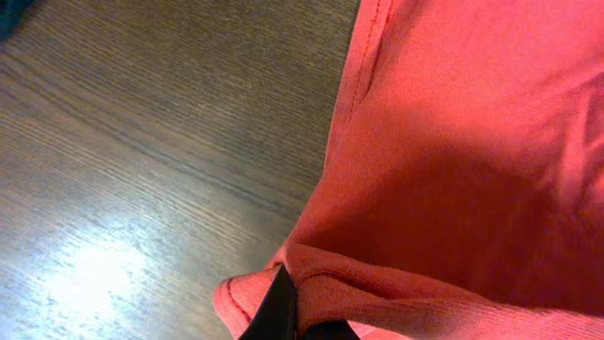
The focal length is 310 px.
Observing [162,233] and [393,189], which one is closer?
[393,189]

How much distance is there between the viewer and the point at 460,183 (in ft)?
0.50

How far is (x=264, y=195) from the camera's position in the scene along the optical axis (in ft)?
0.55

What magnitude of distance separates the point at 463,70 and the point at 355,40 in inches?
2.14

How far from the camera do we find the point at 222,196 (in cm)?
17.3

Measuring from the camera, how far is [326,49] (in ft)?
0.52

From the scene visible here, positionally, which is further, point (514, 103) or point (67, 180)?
point (67, 180)

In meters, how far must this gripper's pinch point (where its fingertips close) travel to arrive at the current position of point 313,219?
0.07

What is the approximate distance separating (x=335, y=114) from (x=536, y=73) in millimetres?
96

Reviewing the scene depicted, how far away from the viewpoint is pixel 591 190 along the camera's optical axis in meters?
0.14

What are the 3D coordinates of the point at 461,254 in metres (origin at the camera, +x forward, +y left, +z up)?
(0.155, -0.081, -0.043)

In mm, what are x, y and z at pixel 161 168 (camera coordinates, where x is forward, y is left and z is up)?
(177, 82, 1)

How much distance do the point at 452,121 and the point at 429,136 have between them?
0.01m

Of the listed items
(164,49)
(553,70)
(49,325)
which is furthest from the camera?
(49,325)

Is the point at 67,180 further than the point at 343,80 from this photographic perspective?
Yes

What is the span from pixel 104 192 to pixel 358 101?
0.520 ft

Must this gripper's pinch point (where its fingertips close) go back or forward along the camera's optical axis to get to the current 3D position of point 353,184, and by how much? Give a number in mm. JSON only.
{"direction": "forward", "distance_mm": 61}

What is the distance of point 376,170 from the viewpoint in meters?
0.15

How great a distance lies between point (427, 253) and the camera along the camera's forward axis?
15.7 centimetres

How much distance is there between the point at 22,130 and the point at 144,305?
0.438ft

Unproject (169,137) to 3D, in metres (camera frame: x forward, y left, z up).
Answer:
(0.175, 0.076, 0.019)

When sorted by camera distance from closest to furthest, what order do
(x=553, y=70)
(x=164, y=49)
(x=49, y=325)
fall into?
(x=553, y=70), (x=164, y=49), (x=49, y=325)

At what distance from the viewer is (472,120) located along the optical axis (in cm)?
14.8

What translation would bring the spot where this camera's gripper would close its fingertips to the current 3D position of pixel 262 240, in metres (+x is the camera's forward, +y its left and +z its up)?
(0.076, 0.021, -0.005)

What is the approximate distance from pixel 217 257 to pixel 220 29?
12.7cm

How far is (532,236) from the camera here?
0.15 metres

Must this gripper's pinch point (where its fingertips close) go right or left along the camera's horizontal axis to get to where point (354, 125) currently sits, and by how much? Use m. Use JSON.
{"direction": "right", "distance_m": 0.027}
